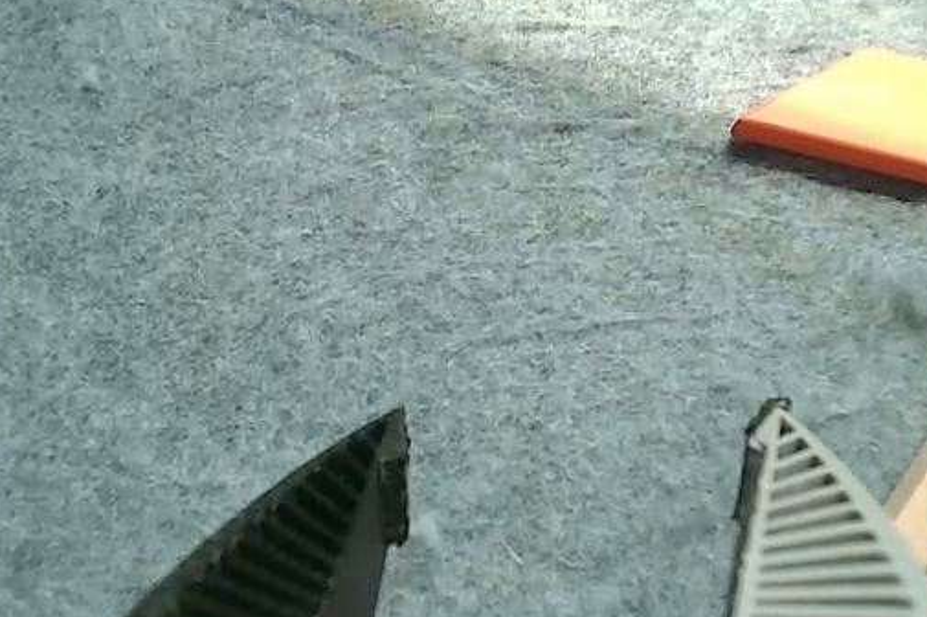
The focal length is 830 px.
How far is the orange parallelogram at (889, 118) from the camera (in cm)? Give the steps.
True span ~ 2.8 cm
Opposite edges: (876, 175), (904, 54)
Span in pixels = sqrt((904 - 876)**2 + (175 - 54)**2) = 124 px
Distance = focal length * true span / span in pixels = 830 * 2.8 / 124 = 18.7 cm
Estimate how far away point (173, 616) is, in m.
0.085
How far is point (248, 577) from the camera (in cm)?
9.4
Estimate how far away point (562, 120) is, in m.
0.191
